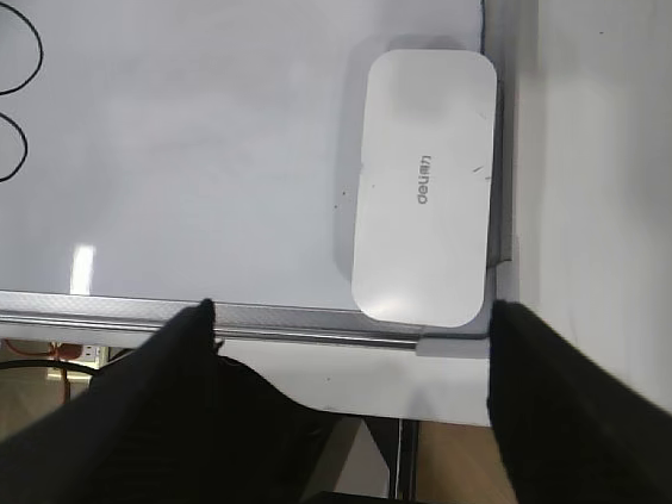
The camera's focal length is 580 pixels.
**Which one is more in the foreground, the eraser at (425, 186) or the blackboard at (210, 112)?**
The eraser

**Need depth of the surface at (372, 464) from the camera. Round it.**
Approximately 32 centimeters

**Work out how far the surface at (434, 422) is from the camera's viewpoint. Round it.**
Approximately 31 centimeters

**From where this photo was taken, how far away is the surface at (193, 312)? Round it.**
Approximately 11 centimeters

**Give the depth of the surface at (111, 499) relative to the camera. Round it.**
Approximately 7 centimeters

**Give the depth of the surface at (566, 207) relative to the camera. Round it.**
Approximately 29 centimeters

